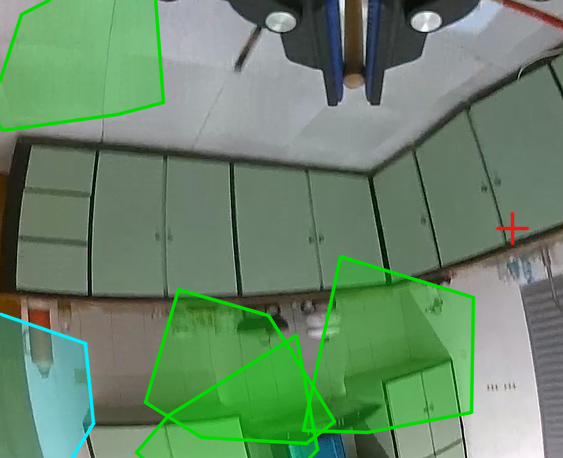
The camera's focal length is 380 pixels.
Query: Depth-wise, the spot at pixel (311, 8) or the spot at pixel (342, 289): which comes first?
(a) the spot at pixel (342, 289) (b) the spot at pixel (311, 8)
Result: b
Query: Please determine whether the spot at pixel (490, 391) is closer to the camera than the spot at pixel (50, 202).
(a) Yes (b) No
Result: b
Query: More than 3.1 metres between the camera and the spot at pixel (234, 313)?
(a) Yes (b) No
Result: b
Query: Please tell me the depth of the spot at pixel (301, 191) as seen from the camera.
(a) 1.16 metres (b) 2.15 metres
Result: b
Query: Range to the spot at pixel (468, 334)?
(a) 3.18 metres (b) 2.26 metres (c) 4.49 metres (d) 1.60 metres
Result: b
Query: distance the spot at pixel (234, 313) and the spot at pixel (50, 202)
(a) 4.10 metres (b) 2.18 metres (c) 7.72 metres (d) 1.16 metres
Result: d
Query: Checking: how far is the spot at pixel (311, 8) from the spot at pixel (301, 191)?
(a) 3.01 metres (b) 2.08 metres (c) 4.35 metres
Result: b
